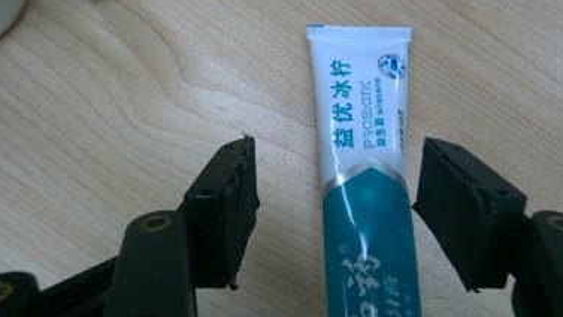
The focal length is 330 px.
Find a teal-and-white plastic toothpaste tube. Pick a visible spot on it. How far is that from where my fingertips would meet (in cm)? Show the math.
Where the fingertips would meet: pixel (337, 159), depth: about 11.2 cm
Teal-and-white plastic toothpaste tube: pixel (359, 54), depth: about 13.7 cm
Forward = object depth - fingertip depth = 13.7 - 11.2 = 2.5 cm
Right of the fingertips: about 1.1 cm
Down from the fingertips: about -4.3 cm
Total distance = sqrt(forward^2 + right^2 + down^2) = sqrt(2.5^2 + 1.1^2 + (-4.3)^2) = 5.1 cm
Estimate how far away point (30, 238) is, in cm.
12.7
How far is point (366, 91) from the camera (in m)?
0.130
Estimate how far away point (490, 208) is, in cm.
6.8
